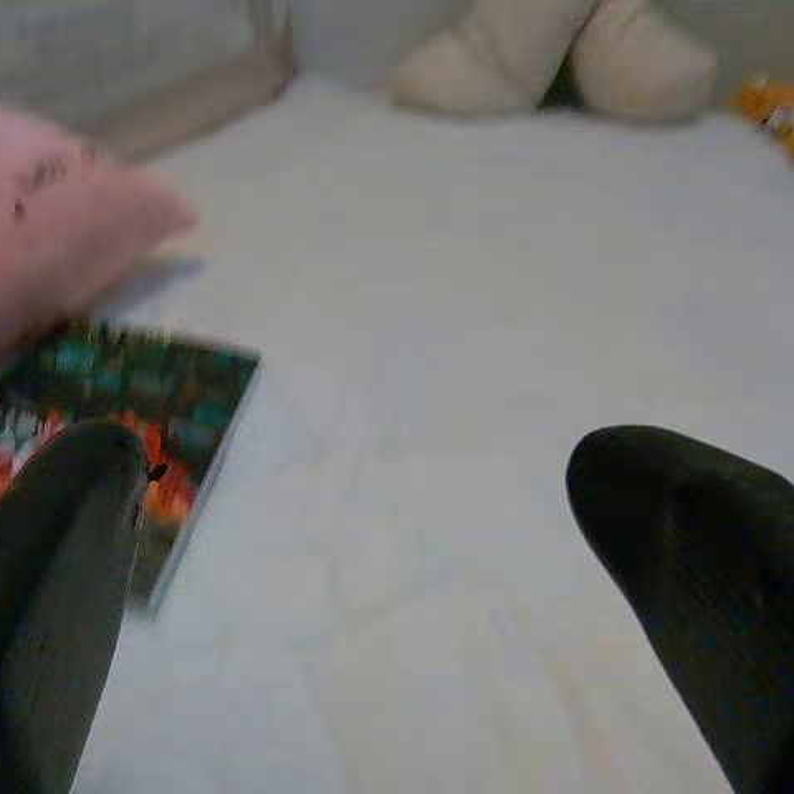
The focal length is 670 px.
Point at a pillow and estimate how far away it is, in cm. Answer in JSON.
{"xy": [640, 70], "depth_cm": 92.3}
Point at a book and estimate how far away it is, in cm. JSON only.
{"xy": [177, 389], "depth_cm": 40.3}
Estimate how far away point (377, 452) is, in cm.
38.2
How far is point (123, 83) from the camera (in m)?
0.820
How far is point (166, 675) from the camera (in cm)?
27.8
